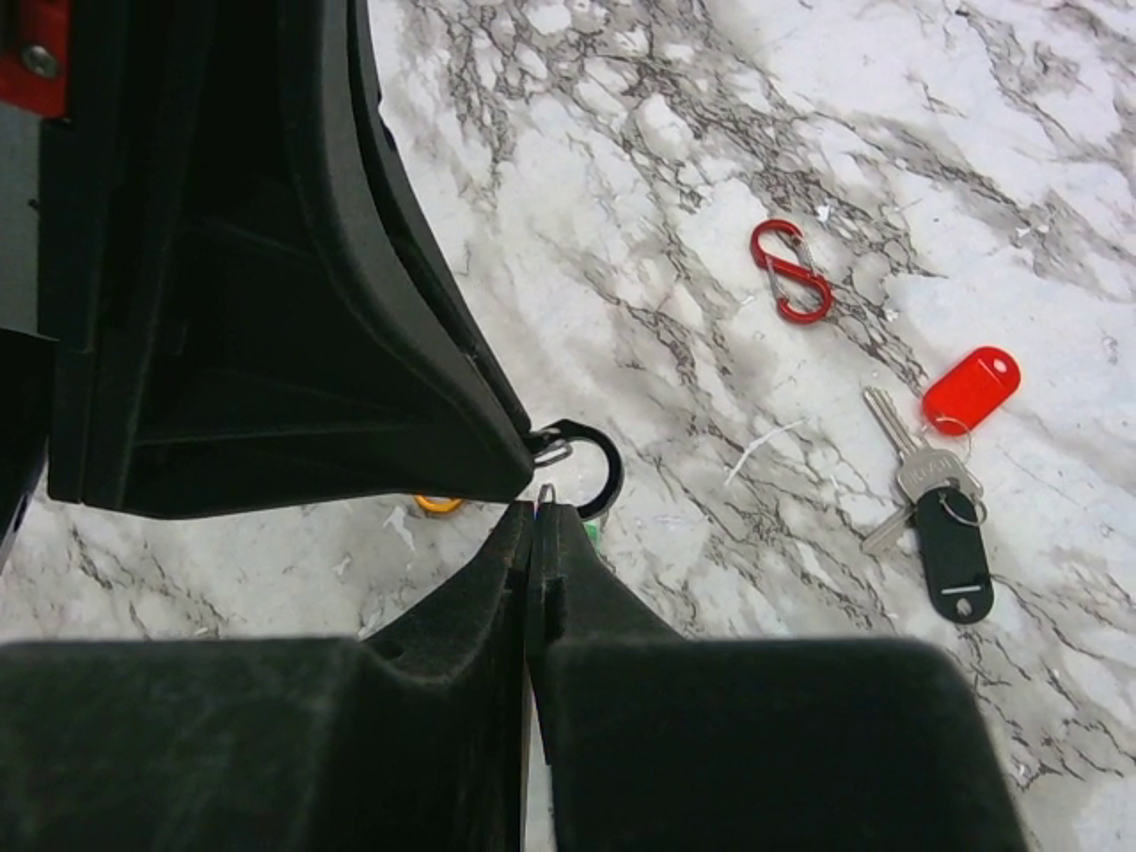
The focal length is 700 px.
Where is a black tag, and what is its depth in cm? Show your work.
Location: (952, 551)
Edges: (939, 489), (967, 623)
Apparent size = √((967 − 939)² + (623 − 489)²) = 137 px
True size ≈ 4.8 cm
Depth = focal length × true size / apparent size = 700 × 4.8 / 137 = 24.5 cm
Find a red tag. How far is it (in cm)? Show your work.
Location: (961, 400)
Edges: (952, 370), (990, 412)
Apparent size = √((990 − 952)² + (412 − 370)²) = 57 px
True size ≈ 2.1 cm
Depth = focal length × true size / apparent size = 700 × 2.1 / 57 = 25.8 cm
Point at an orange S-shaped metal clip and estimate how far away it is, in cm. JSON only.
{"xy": [774, 265], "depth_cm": 29.2}
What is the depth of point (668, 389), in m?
0.280
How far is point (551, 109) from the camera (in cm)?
33.0
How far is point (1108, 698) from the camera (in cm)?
23.6
